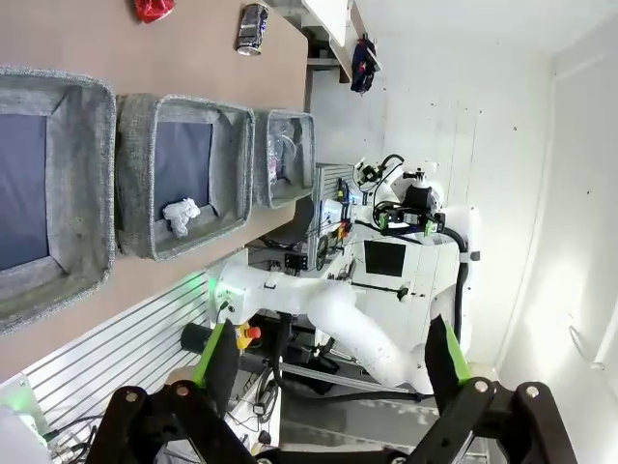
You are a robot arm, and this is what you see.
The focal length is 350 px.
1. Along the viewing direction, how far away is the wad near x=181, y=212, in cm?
53.5 cm
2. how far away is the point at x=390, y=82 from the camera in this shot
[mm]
3245 mm
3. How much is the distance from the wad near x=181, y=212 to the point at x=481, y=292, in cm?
362.1 cm
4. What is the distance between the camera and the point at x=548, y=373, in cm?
225.4 cm
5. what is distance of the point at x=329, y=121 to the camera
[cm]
354.1 cm
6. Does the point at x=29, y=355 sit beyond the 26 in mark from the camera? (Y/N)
N
